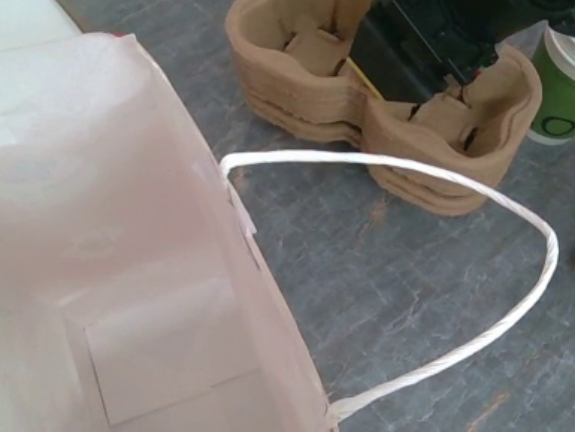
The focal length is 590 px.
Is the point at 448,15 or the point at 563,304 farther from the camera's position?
the point at 563,304

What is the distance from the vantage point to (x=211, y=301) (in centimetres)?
43.3

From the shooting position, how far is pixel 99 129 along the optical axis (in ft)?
0.77

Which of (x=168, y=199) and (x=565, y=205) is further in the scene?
(x=565, y=205)

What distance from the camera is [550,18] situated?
0.899 feet

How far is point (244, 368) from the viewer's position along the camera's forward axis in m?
0.42

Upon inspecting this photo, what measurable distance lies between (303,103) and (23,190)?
203 mm

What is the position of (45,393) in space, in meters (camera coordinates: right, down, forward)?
(-0.131, 0.097, 0.327)

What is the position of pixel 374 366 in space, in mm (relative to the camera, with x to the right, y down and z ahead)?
(63, 109, 416)

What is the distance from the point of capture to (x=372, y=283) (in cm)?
44.1

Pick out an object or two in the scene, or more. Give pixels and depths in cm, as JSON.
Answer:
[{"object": "paper bag", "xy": [97, 344], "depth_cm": 42.3}]

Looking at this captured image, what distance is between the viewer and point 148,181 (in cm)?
27.9

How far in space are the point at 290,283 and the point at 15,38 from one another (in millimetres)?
268

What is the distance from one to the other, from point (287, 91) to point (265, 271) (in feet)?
0.81

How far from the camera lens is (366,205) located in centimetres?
46.7

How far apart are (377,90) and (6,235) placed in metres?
0.21

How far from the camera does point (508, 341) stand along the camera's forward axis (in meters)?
0.42

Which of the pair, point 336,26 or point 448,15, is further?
point 336,26
